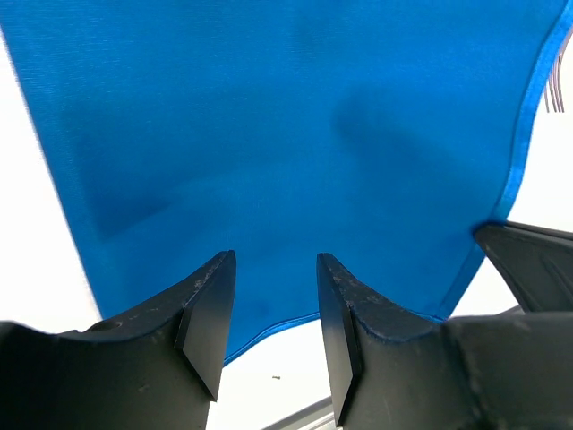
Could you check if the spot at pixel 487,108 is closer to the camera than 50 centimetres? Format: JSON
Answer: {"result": true}
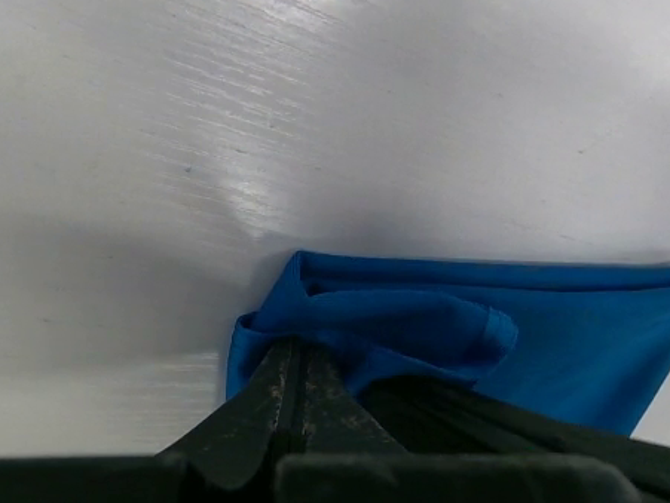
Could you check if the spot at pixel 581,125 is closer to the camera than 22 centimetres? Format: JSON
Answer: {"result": true}
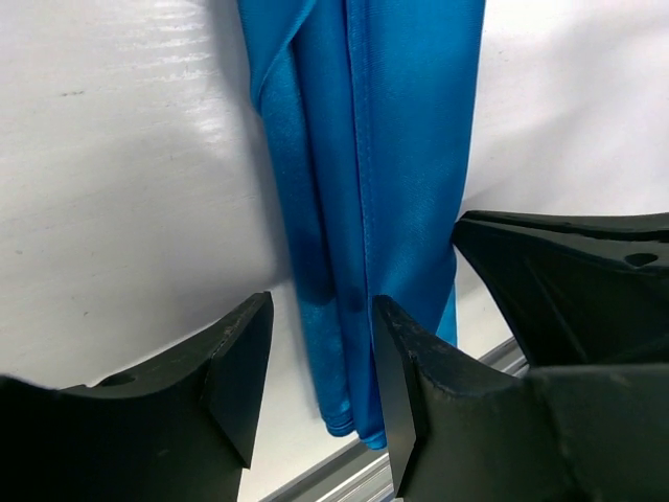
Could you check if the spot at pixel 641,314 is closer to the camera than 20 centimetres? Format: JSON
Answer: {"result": true}
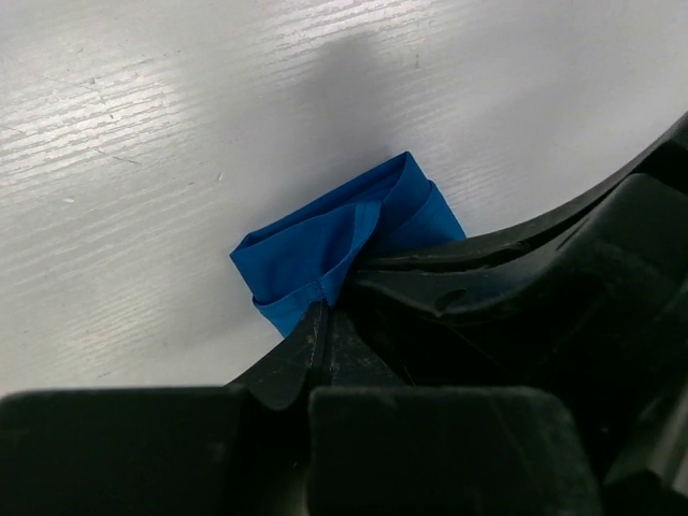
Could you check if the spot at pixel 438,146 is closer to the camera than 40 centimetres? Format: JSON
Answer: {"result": true}
